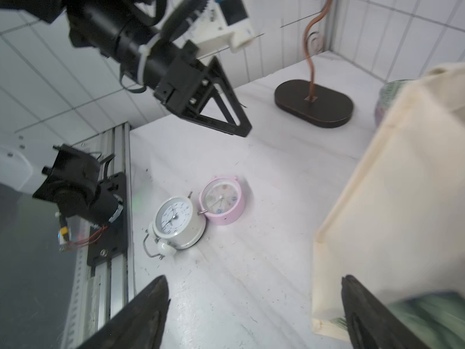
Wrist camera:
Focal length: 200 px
**Question:** How far is the pink alarm clock laterally from where the fingertips are? Report lengths in inches. Digits only. Count left as positive.
**Answer:** 2.6

**Question:** how far in front of the tool tip is the pink alarm clock, along the approach
Report lengths in inches. Digits only.
**Answer:** 9.9

